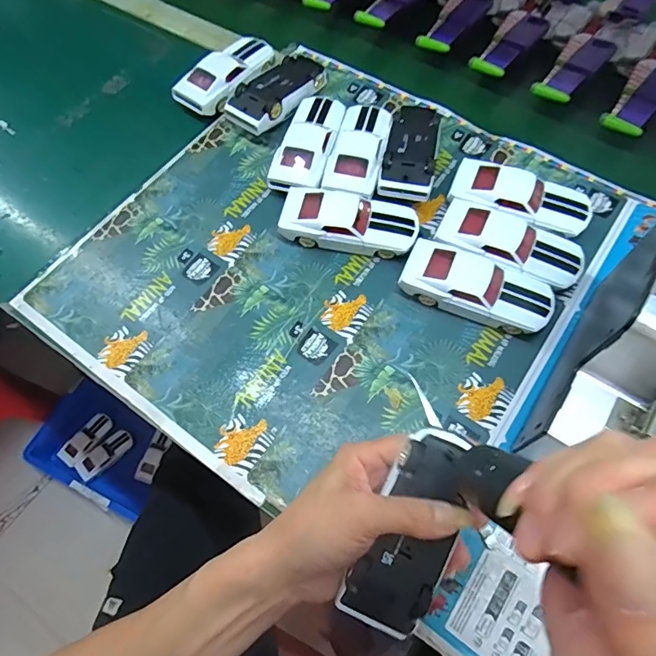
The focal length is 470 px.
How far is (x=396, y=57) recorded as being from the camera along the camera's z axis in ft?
2.045

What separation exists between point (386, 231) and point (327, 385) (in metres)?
0.157

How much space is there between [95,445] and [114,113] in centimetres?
83.3

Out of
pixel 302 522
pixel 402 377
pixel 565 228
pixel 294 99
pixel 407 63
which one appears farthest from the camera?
pixel 407 63

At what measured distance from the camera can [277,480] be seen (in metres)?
0.369

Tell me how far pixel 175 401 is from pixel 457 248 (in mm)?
281

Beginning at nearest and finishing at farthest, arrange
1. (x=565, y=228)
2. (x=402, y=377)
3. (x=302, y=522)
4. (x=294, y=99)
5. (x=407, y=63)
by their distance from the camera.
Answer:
(x=302, y=522) < (x=402, y=377) < (x=565, y=228) < (x=294, y=99) < (x=407, y=63)

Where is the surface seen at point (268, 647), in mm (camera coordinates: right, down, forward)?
(-74, 393, 573)

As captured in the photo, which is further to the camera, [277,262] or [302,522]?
[277,262]

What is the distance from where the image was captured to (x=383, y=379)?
1.311 ft

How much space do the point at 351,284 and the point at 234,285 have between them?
0.112 m

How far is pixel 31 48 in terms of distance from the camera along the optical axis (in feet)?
1.969

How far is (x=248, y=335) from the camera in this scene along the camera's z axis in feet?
1.383

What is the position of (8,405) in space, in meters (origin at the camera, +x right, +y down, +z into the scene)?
(-0.708, 0.173, 1.031)

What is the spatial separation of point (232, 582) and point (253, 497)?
0.080 metres

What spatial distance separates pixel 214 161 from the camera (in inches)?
20.24

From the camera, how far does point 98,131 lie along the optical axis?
1.785 feet

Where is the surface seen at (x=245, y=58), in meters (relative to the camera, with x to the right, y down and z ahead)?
(-0.097, -0.315, 0.543)

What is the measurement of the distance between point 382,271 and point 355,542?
25.5 centimetres

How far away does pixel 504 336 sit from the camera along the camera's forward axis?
0.414 metres

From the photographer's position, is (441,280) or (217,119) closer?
(441,280)

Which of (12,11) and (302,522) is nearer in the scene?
(302,522)

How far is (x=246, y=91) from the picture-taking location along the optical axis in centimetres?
50.9
